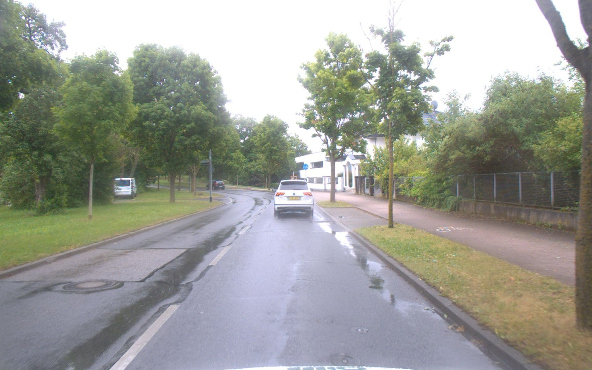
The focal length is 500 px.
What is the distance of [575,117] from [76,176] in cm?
2348

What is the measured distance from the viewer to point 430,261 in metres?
9.39

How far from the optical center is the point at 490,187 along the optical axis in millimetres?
20190

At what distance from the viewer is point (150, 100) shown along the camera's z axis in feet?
108

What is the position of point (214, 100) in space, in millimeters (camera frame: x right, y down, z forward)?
(-5841, -5291, 33692)

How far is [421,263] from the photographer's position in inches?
361

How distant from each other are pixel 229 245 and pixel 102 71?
35.2ft

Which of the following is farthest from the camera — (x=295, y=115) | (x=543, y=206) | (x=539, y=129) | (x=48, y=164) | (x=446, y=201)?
(x=295, y=115)

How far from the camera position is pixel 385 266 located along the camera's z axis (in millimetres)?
9699

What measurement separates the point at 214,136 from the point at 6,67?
22.4m

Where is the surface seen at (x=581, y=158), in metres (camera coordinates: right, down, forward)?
(7.12, -0.56, 12.63)

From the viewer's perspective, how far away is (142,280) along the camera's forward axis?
807 centimetres

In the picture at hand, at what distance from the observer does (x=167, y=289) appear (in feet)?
24.2

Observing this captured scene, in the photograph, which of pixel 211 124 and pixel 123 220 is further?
pixel 211 124

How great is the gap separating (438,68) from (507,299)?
31.7ft

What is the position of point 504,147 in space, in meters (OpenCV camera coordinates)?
(6.14, -1.00, 15.02)

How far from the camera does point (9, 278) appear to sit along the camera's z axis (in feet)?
26.6

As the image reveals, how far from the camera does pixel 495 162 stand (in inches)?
603

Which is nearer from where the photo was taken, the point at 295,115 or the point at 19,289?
the point at 19,289

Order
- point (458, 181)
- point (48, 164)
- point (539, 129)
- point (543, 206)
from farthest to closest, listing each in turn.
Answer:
point (48, 164) → point (458, 181) → point (539, 129) → point (543, 206)

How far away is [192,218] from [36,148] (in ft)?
27.7

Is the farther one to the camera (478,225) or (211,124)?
(211,124)

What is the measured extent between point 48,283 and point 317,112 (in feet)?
84.2
